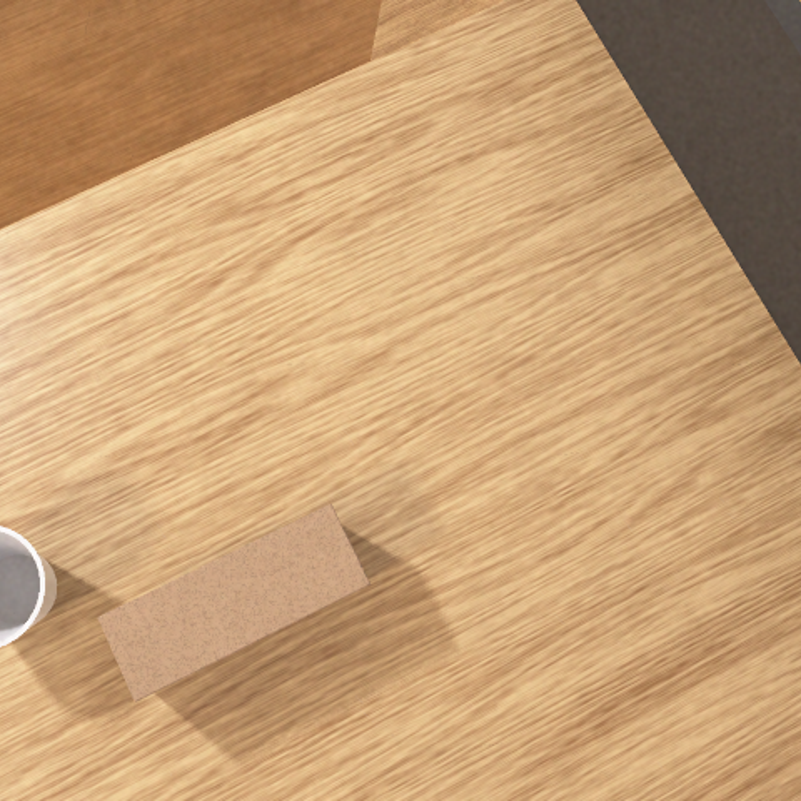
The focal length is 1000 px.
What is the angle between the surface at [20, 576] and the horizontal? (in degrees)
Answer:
0 deg
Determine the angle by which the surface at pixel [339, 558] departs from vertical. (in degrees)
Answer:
90 deg
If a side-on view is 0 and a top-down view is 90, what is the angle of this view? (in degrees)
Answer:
76 deg
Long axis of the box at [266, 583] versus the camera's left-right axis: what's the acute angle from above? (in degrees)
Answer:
27 deg
